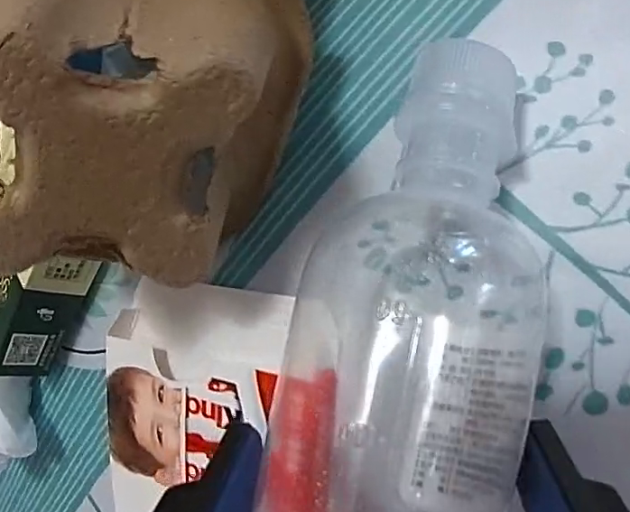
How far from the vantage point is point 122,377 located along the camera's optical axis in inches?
7.56

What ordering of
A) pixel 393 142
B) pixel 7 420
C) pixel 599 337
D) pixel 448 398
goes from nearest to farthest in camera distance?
pixel 448 398 < pixel 599 337 < pixel 393 142 < pixel 7 420

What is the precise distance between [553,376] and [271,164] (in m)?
0.096

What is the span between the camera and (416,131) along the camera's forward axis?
0.129m

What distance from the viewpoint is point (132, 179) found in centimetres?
11.7

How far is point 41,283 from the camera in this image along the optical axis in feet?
0.638

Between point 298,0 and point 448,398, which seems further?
point 298,0

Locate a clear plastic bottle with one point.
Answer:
(423, 381)

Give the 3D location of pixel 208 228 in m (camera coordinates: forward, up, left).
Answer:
(0.135, 0.007, 0.026)

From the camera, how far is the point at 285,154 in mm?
168

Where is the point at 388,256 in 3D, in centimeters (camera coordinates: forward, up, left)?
(11.3, 0.0, -1.5)

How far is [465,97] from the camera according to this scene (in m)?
0.124

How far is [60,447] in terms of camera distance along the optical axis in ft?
0.763

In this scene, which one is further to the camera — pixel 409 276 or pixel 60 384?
pixel 60 384

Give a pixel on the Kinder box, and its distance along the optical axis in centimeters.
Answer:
(198, 435), 17.5 centimeters

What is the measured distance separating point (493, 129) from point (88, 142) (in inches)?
3.60

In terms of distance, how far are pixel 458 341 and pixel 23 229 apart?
0.332 feet

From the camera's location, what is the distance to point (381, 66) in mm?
153

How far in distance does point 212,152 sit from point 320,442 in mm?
66
